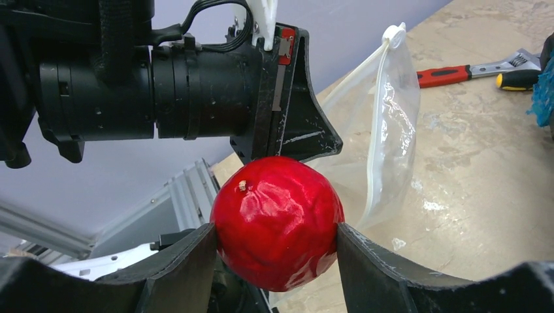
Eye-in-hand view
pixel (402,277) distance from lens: 72 mm
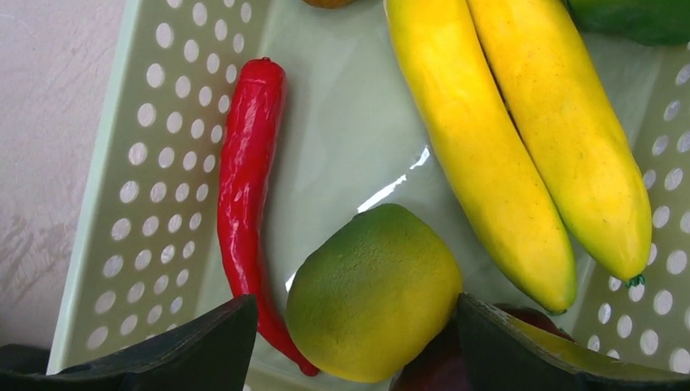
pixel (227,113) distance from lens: 196 mm
